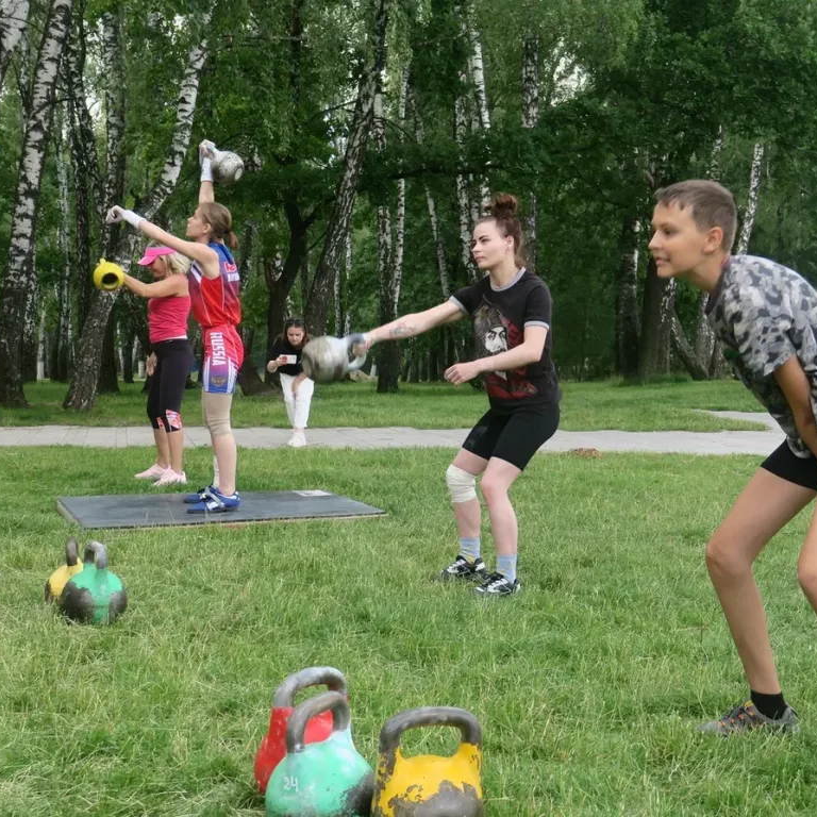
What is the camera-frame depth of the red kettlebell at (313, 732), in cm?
279.1
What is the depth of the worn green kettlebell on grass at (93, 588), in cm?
456.6
